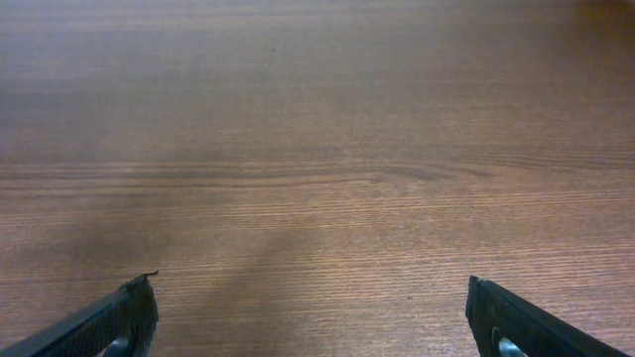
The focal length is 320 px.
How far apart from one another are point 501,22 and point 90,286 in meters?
0.567

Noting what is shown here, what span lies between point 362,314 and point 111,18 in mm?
496

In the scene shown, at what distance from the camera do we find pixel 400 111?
327 mm

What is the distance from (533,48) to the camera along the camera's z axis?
414mm

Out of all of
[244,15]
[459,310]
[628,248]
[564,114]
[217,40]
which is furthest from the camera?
[244,15]

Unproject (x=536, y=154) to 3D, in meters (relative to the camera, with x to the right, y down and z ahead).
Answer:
(0.204, -0.022, 0.293)

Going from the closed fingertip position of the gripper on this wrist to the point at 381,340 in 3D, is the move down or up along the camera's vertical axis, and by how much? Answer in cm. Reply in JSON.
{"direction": "down", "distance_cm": 6.3}

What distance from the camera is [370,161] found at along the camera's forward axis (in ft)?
0.930

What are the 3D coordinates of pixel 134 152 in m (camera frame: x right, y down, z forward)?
(-0.160, -0.023, 0.284)

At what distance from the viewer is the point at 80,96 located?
1.089 ft

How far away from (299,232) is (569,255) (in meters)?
0.196

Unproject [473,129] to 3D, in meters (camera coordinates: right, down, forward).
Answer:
(0.155, -0.047, 0.313)

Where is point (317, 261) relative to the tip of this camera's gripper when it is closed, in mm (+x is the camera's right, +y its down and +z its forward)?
(2, 23, 129)

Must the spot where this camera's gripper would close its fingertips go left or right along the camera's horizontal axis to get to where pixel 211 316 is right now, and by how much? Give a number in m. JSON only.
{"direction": "left", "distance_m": 0.064}

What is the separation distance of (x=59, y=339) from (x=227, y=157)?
0.229 meters

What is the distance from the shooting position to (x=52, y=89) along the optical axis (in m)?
0.338

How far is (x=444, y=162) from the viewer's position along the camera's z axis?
285mm

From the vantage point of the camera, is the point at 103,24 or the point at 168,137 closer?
the point at 168,137

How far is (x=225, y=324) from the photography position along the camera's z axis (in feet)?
0.644

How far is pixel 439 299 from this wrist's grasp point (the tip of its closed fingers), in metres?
0.147

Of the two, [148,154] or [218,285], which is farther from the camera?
[148,154]

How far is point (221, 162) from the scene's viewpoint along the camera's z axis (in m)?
0.279

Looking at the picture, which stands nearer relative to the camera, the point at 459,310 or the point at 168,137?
the point at 459,310

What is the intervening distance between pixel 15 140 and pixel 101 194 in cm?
11.8

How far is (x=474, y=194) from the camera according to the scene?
0.262m

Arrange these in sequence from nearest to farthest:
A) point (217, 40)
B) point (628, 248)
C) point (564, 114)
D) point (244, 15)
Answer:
point (628, 248), point (564, 114), point (217, 40), point (244, 15)

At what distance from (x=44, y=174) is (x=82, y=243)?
3.45 inches
